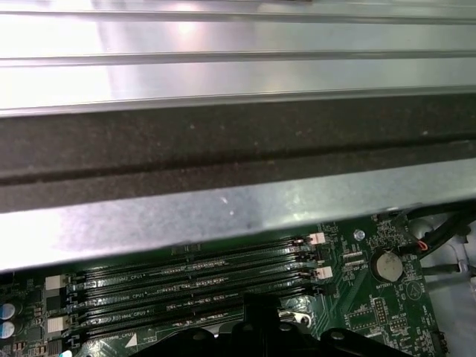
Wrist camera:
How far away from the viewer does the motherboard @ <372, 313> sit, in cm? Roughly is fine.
About 19cm.
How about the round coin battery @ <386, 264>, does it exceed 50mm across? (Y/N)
N.
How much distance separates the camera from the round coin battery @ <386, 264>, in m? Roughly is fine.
About 0.20m.
